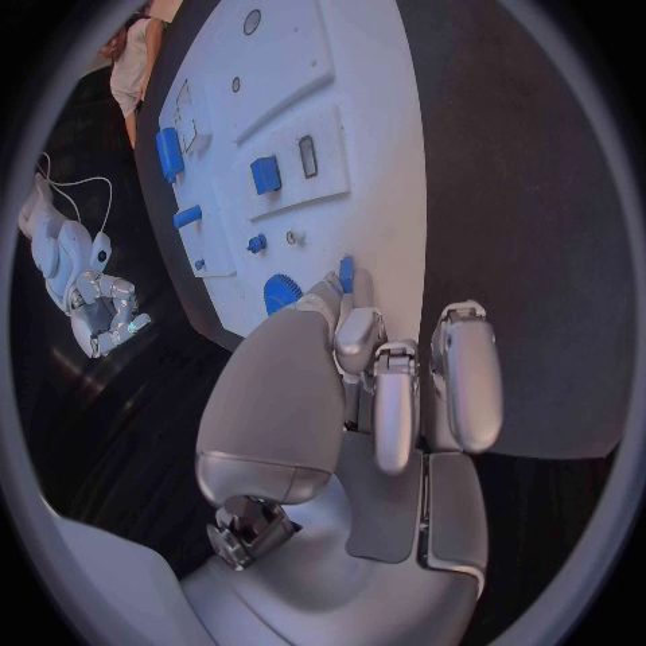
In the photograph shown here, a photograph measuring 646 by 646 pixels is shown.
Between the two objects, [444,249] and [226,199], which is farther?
[226,199]

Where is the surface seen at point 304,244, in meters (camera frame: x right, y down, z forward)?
(-0.019, -0.059, 0.162)

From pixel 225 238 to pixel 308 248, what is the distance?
0.442 ft

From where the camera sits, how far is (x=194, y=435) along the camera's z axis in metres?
0.61

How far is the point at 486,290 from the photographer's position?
0.10 meters

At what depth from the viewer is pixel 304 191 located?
0.422ft

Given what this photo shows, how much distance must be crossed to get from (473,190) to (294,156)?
0.415 ft

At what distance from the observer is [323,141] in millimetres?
103

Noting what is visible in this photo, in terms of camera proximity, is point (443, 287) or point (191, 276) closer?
point (443, 287)

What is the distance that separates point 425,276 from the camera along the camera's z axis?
0.12m

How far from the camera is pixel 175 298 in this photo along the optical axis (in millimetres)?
936

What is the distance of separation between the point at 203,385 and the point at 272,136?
960 mm

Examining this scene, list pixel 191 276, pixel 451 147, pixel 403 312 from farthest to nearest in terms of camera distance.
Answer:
1. pixel 191 276
2. pixel 403 312
3. pixel 451 147

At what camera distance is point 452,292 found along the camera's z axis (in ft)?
0.39

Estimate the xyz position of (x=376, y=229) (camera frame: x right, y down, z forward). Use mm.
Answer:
(37, -56, 125)

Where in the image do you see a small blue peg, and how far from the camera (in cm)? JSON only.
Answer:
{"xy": [345, 273], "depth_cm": 13.3}

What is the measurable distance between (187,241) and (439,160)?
36.2 centimetres

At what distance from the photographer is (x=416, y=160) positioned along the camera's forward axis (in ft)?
0.29
